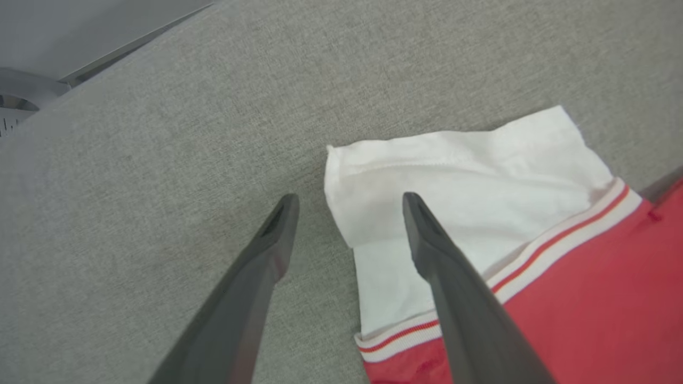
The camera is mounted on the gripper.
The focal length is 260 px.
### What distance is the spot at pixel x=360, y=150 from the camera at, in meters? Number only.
0.142

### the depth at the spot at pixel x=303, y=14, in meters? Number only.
0.148

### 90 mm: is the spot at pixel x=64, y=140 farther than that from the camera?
Yep.

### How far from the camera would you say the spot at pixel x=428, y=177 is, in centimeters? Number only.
13.8

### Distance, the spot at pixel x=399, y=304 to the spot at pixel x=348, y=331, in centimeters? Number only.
3.5

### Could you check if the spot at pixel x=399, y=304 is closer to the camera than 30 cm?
Yep.

